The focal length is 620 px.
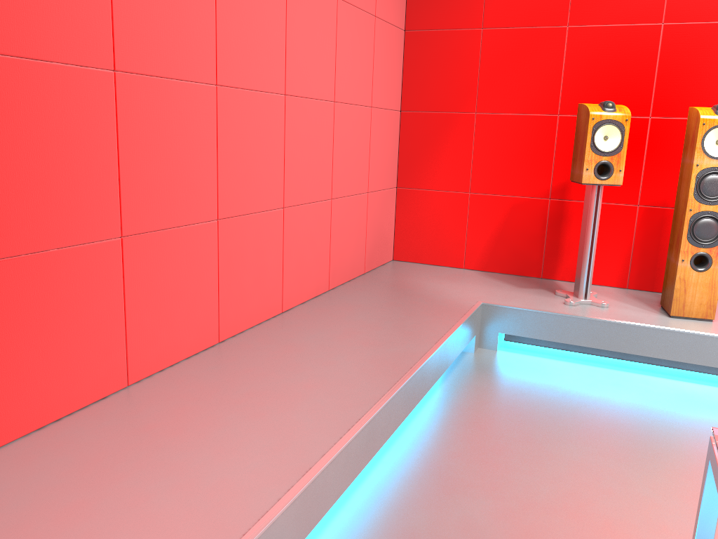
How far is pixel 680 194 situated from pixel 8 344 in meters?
3.02

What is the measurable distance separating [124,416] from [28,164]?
30.1 inches

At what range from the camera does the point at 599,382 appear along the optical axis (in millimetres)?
2928

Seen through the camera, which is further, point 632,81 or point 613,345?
point 632,81

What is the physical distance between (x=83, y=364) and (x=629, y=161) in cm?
309

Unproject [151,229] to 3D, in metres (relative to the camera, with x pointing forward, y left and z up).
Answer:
(2.07, 0.69, 0.13)

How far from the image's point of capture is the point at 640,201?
3.61 metres

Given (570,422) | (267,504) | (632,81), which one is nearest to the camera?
(267,504)

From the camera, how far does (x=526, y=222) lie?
3894 millimetres

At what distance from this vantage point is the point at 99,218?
1.86 metres

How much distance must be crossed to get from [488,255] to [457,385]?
1.41m

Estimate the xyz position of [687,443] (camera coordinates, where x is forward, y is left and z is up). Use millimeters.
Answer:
(2353, -1243, -659)

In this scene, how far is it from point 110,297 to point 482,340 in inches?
79.4

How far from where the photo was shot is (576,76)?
143 inches

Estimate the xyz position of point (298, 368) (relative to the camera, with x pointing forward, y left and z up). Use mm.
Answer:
(2273, 222, -363)

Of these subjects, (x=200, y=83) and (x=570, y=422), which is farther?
(x=570, y=422)

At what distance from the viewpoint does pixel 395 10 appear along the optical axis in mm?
3804

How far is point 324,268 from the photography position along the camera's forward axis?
3325mm

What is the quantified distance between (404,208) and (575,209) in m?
1.09

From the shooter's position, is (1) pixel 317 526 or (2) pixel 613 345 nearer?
(1) pixel 317 526

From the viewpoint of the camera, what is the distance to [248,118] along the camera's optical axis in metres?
2.51

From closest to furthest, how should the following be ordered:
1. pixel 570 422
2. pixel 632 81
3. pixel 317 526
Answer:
pixel 317 526 → pixel 570 422 → pixel 632 81

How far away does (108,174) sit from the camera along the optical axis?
6.13 feet
